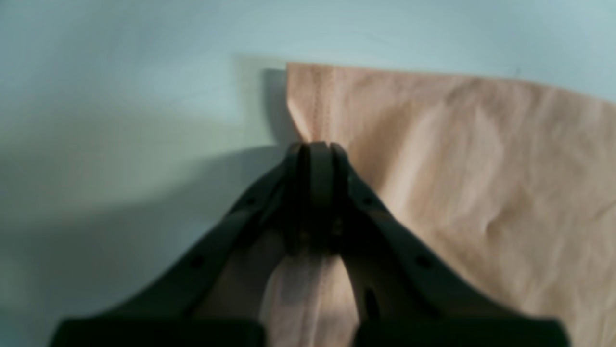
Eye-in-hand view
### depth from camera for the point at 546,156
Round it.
Roughly 13 cm from the viewpoint.

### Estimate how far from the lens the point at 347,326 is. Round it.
The camera is 11 cm from the point at 347,326.

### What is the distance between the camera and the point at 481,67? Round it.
It's about 13 cm away.

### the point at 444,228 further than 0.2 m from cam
No

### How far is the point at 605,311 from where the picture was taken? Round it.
Estimated at 13 cm.

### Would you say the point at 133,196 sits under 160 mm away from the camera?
Yes

